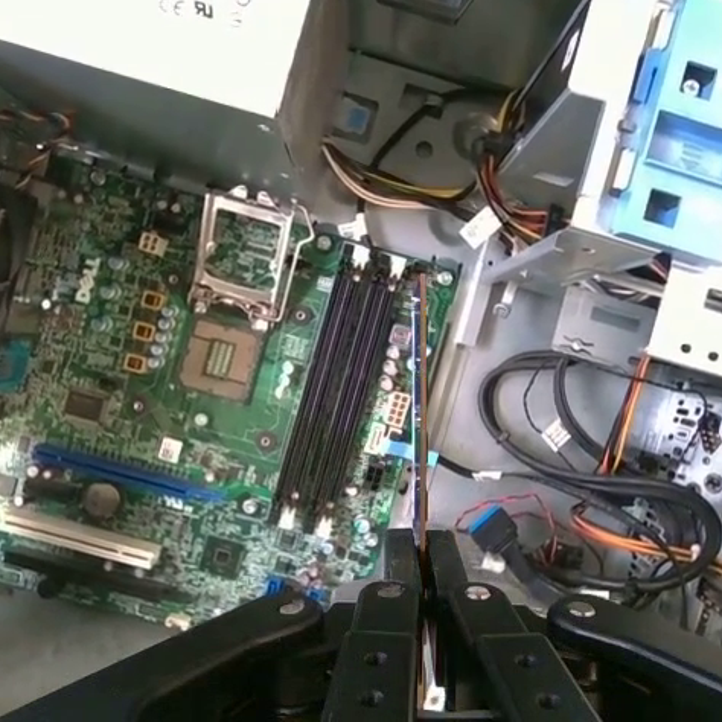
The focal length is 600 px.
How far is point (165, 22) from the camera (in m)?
0.198
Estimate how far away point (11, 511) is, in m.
0.337
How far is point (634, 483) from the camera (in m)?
0.321
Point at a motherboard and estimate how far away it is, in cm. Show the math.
Pixel: (203, 383)
Edge pixels: (144, 617), (258, 197)
Apparent size = sqrt((258 - 144)^2 + (617 - 197)^2) = 435 px
Actual size: about 24.9 cm
Distance = focal length * actual size / apparent size = 600 * 24.9 / 435 = 34.3 cm
